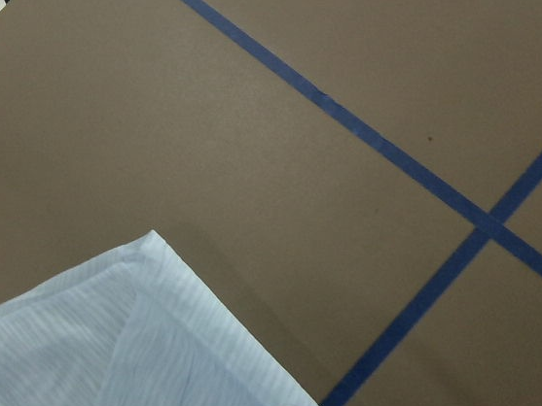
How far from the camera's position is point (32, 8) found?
372 millimetres

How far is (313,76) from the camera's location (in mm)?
306

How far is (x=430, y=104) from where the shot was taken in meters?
0.28

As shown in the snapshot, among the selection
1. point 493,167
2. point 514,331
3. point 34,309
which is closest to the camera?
point 514,331

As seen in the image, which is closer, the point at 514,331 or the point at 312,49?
the point at 514,331

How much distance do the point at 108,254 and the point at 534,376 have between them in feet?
0.85

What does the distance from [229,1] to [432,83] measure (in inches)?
6.31

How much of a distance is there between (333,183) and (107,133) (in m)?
0.17

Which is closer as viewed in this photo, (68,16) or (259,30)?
(259,30)

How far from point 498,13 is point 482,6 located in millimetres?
11

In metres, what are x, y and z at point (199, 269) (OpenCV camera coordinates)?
(-0.046, 0.043, 0.287)

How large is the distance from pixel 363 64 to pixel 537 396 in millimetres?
216

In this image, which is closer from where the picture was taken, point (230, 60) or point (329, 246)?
point (329, 246)

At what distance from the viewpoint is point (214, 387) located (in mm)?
261

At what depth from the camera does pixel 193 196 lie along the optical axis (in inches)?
11.84

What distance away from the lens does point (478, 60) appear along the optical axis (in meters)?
0.29

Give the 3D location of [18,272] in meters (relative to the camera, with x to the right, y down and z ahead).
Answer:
(-0.178, 0.049, 0.312)

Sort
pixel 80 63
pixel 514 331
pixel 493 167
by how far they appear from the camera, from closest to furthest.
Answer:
1. pixel 514 331
2. pixel 493 167
3. pixel 80 63

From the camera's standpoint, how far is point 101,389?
278mm

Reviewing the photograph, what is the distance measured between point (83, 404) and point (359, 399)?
169mm

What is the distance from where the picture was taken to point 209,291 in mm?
273

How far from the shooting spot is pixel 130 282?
0.29m

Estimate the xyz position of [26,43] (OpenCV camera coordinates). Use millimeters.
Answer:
(-202, -132, 364)
